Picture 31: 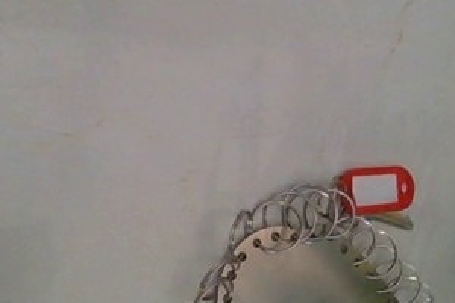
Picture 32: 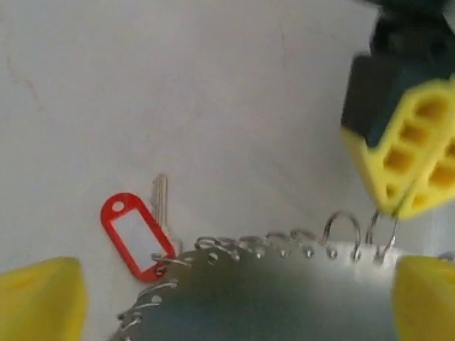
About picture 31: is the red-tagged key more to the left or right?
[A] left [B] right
B
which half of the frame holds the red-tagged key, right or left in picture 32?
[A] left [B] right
A
